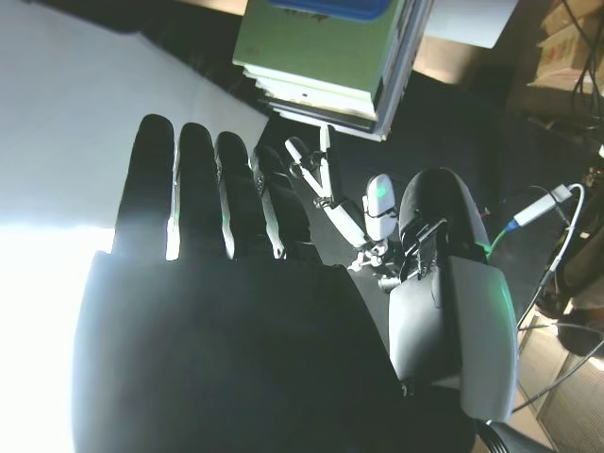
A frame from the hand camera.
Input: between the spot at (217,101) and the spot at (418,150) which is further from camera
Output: the spot at (418,150)
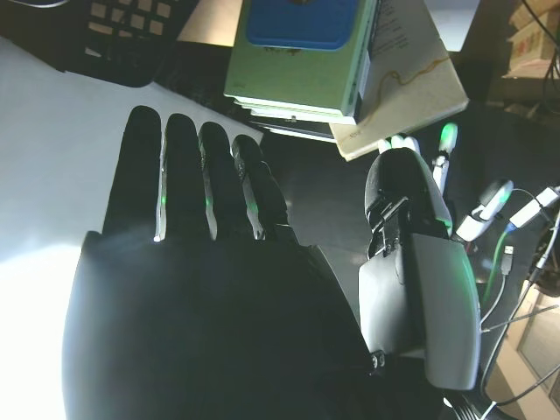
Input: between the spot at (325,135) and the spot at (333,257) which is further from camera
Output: the spot at (333,257)
